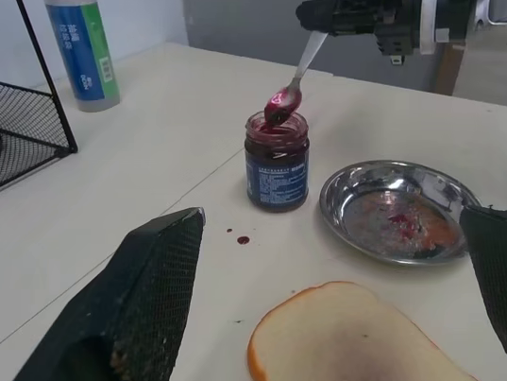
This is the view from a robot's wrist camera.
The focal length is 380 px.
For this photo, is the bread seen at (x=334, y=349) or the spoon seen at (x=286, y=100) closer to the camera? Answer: The bread.
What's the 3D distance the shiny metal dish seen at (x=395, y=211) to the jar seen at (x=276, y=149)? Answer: Around 12.4 cm.
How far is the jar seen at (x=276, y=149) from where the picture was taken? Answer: Around 30.8 cm.
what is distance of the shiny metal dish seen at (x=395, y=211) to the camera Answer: Around 34.4 cm.
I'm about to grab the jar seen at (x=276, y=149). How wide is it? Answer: Around 5.3 cm.
